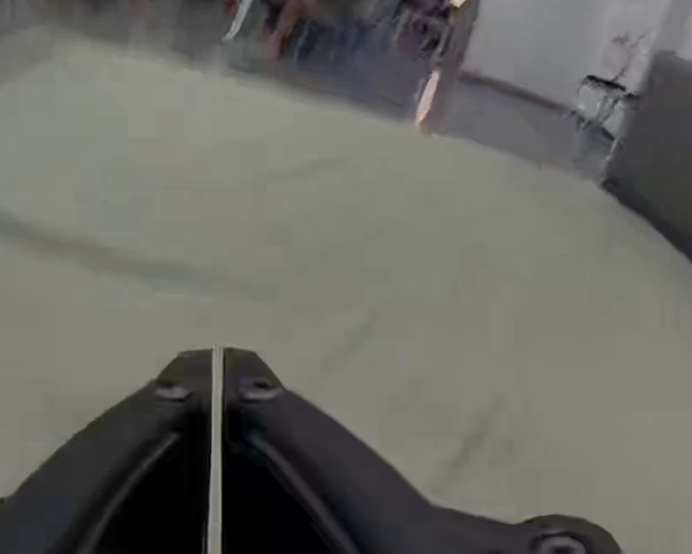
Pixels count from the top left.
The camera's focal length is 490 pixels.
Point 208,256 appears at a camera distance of 0.57m.
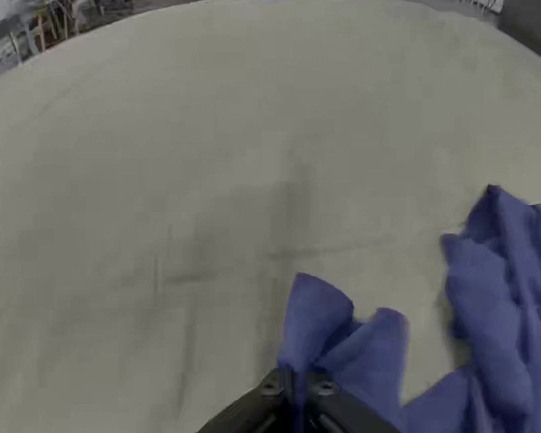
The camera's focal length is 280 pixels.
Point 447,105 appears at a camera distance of 0.28m.
